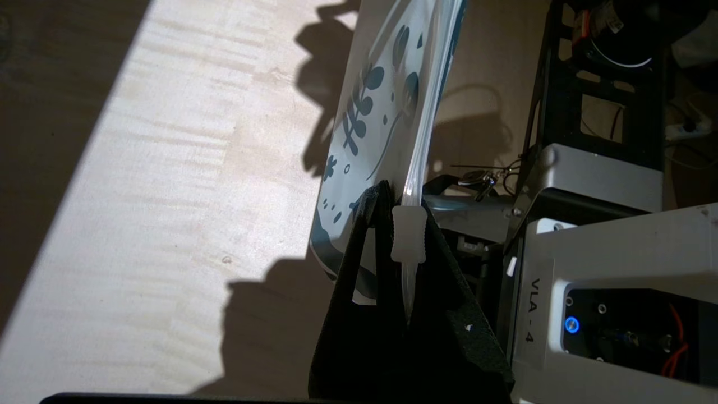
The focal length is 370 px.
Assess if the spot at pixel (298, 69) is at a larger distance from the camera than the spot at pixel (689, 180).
Nope.
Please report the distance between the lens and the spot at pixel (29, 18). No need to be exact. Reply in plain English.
Roughly 9 inches from the viewpoint.
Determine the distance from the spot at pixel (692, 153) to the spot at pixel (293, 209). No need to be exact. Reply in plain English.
It comes to 67 inches.
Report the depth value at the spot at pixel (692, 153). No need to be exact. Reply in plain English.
It's 53 inches away.
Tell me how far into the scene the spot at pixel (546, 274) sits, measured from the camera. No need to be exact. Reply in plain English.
It's 13 inches away.
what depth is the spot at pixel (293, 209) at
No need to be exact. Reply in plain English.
Maybe 9 inches.
